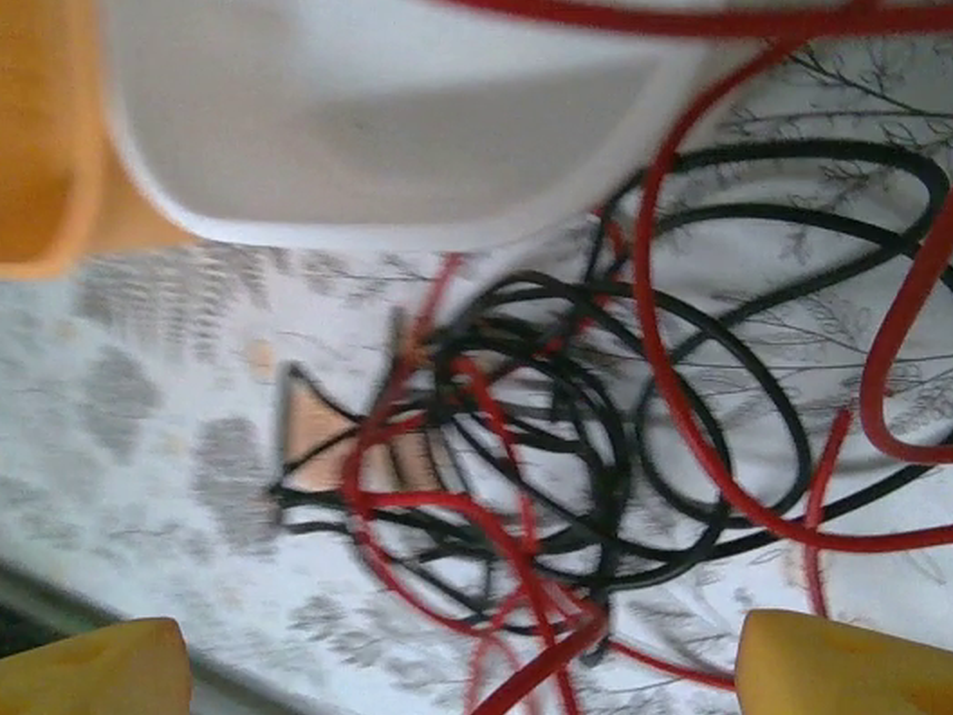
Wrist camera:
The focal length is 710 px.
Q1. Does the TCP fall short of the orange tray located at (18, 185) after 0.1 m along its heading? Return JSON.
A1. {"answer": true}

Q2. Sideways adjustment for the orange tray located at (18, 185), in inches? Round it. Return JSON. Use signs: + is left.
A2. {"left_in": 7}

